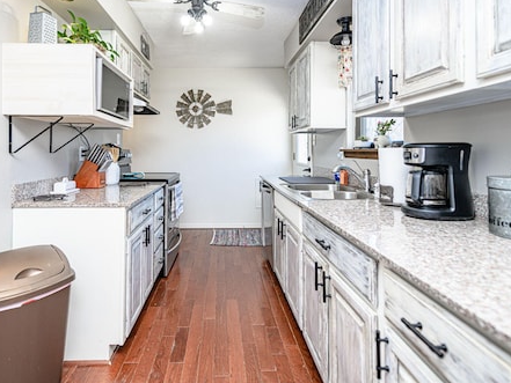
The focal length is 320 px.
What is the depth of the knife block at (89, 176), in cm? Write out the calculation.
Edges: (74, 176), (104, 176)
Real size ~ 24.0 cm
Size in pixels = 104 - 74 = 30 px
Distance = focal length * real size / size in pixels = 320 * 24.0 / 30 = 256.0 cm
